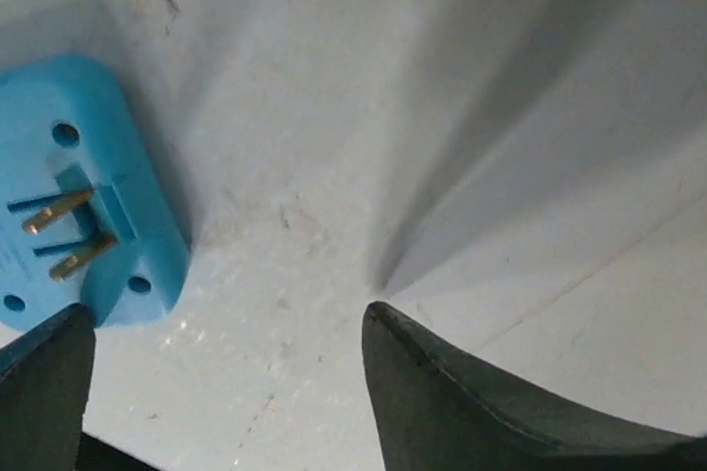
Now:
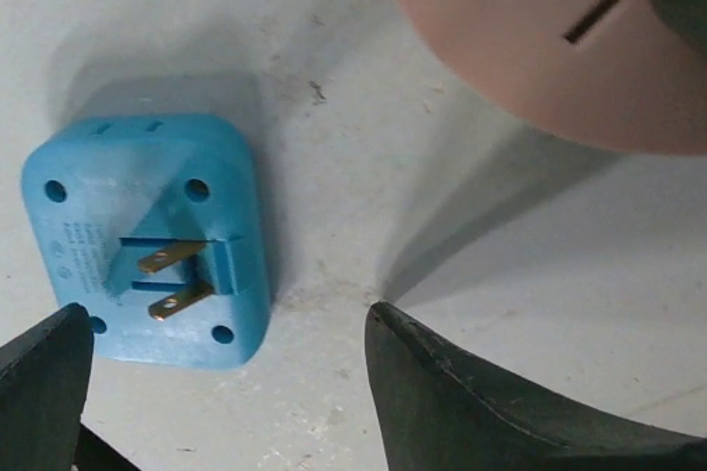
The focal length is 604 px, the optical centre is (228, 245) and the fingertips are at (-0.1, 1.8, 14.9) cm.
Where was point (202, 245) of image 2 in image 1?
[90, 193]
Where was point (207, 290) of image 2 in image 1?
[109, 240]
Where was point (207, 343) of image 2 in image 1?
[126, 297]
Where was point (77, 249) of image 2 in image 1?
out of view
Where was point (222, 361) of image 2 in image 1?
[147, 313]
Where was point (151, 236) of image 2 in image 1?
[38, 196]
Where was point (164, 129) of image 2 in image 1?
[18, 77]
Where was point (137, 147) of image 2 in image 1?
out of view
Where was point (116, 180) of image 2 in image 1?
out of view
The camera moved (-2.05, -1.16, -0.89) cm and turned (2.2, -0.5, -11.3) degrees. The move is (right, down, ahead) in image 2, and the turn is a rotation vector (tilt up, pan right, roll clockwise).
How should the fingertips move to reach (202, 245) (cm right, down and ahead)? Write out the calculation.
In image 1: (90, 193)
Lens distortion: small
Corrected for the turn = (90, 193) rotated by (-2.2, 0.5, 11.3) degrees = (106, 191)
Disparity in x = 106 − 202 = -96 px
Pixels from centre = 106 − 228 = -122 px
Depth = (focal length × move right − pixels from centre × move ahead) ÷ disparity = (604 × (-2.05) − (-122) × (-0.89)) ÷ (-96) = (-1238.2 − 108.58) ÷ (-96) = -1346.78 ÷ (-96) = 14.0 cm
Right of the camera = (x − centre x) × depth ÷ focal length = (202 − 228) × 14.0 ÷ 604 = -0.6 cm
Down from the camera = (y − centre y) × depth ÷ focal length = (245 − 245) × 14.0 ÷ 604 = 0.0 cm
From the fingertips = (right, down, depth) − fingertips = (-0.6, 0.0, 14.0) − (-0.1, 1.8, 14.9) = (-0.5, -1.8, -0.9) cm
Between the fingers? maybe
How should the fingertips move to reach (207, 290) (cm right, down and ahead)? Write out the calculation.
In image 1: (109, 240)
Lens distortion: small
Corrected for the turn = (109, 240) rotated by (-2.2, 0.5, 11.3) degrees = (115, 240)
Disparity in x = 115 − 207 = -92 px
Pixels from centre = 115 − 228 = -113 px
Depth = (focal length × move right − pixels from centre × move ahead) ÷ disparity = (604 × (-2.05) − (-113) × (-0.89)) ÷ (-92) = (-1238.2 − 100.57) ÷ (-92) = -1338.77 ÷ (-92) = 14.6 cm
Right of the camera = (x − centre x) × depth ÷ focal length = (207 − 228) × 14.6 ÷ 604 = -0.5 cm
Down from the camera = (y − centre y) × depth ÷ focal length = (290 − 245) × 14.6 ÷ 604 = 1.1 cm
From the fingertips = (right, down, depth) − fingertips = (-0.5, 1.1, 14.6) − (-0.1, 1.8, 14.9) = (-0.4, -0.7, -0.3) cm
Between the fingers? yes
